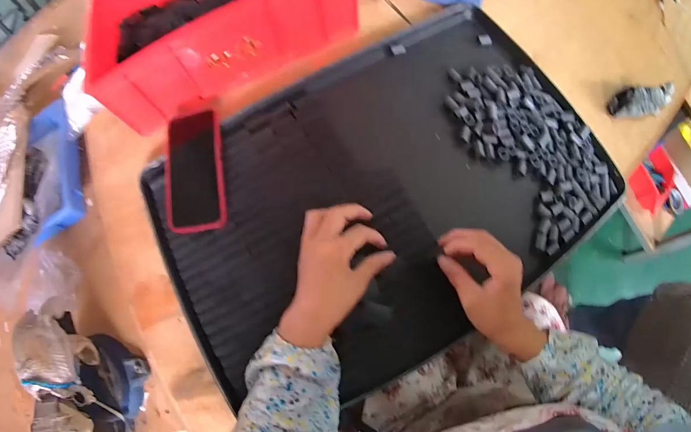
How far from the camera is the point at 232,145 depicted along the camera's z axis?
44.9cm

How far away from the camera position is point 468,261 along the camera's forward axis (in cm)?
34.5

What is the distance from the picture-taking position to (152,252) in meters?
0.445

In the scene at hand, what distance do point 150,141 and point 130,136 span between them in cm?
3.8

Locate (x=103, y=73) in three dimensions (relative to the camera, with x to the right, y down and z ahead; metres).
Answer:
(-0.315, -0.174, 0.356)

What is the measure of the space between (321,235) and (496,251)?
0.180 m

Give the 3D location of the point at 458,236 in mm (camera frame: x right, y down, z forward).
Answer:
(117, 24, 358)

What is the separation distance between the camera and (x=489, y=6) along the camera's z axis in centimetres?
52.4

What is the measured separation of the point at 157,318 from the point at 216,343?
96mm

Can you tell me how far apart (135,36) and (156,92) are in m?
0.132

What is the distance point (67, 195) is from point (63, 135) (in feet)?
0.407

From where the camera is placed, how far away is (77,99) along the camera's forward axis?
46.4cm

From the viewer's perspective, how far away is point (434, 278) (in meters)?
0.401

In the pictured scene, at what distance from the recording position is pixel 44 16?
674 millimetres

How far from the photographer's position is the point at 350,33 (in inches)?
19.18

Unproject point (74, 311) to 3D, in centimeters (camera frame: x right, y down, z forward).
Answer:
(-40.7, 16.8, 41.8)

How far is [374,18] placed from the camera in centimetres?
51.0
